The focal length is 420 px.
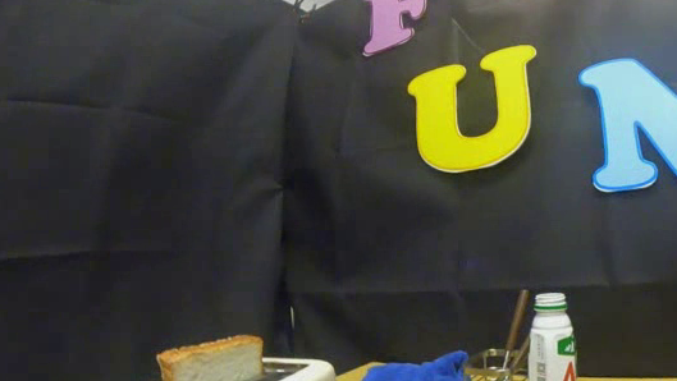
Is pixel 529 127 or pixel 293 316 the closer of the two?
pixel 529 127

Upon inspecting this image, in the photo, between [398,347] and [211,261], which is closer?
[398,347]

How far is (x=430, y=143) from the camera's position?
0.892 metres

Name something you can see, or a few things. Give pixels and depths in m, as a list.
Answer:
- white plastic bottle [554,368]: 0.372 m

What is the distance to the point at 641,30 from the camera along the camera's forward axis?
1.953 ft

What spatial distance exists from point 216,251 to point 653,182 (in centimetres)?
97.2

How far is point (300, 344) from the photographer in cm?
109.2

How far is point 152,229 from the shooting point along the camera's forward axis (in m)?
0.932

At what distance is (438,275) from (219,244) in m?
0.571

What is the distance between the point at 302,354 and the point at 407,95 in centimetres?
81.6

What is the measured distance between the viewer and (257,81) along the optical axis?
3.996ft

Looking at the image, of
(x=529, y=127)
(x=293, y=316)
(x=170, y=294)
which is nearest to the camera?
(x=529, y=127)

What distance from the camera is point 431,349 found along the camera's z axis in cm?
78.7

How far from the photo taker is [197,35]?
3.525 ft

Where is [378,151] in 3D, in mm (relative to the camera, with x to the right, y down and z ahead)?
(89, -105, 994)

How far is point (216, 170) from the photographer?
1.087 metres

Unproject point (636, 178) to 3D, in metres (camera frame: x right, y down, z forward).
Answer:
(0.464, -0.049, 0.554)

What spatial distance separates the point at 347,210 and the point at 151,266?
499mm
